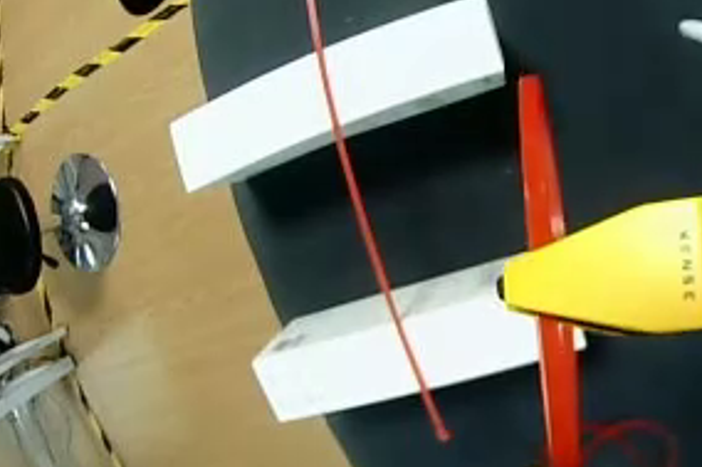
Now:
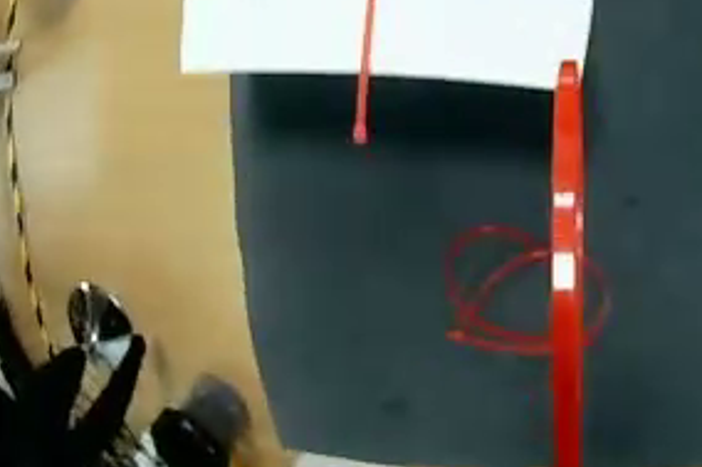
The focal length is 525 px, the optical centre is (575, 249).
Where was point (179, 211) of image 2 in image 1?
[277, 436]
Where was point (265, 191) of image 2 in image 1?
[374, 458]
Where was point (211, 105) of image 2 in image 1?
hidden
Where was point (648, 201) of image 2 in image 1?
[675, 359]
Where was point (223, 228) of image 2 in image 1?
[323, 439]
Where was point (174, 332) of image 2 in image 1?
out of view
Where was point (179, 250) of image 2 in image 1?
out of view
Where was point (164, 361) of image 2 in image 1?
out of view
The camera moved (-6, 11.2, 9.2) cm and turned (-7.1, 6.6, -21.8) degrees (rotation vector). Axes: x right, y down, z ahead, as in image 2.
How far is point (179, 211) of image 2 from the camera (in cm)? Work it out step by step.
In image 1: (277, 436)
Lens distortion: too large to triangulate
Depth ≈ 114.0 cm
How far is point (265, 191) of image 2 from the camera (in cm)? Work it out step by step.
In image 1: (374, 458)
Lens distortion: too large to triangulate
Depth ≈ 41.7 cm
